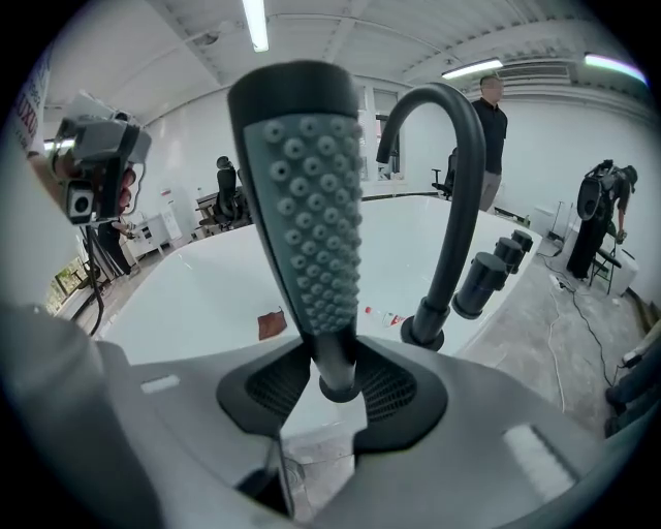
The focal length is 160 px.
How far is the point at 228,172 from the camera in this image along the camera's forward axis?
1627 millimetres

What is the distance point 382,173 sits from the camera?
3279 mm

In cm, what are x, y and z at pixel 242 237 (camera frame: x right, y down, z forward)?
(-39.0, -9.0, 58.4)

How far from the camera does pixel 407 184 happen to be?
10.996 feet

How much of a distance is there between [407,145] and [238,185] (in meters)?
3.577

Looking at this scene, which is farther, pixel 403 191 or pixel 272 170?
pixel 403 191

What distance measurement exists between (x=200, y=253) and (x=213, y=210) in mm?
1879

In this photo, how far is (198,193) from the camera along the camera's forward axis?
215.1 centimetres

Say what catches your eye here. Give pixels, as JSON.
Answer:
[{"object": "curved spout", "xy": [467, 185]}, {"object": "dark round fittings", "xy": [481, 285]}]

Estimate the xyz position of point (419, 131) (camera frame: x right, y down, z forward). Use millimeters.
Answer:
(1900, -2889, 2687)

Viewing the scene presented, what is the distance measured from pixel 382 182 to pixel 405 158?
2.575 ft

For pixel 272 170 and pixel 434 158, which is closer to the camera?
pixel 272 170

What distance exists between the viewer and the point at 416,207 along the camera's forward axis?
724mm

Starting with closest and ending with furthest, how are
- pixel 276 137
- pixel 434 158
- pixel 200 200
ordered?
pixel 276 137 → pixel 200 200 → pixel 434 158

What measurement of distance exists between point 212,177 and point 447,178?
167.72 inches

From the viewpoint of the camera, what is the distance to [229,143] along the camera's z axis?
6.913 feet

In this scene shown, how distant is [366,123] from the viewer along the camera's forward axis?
263.6cm

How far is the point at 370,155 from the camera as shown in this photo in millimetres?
3018
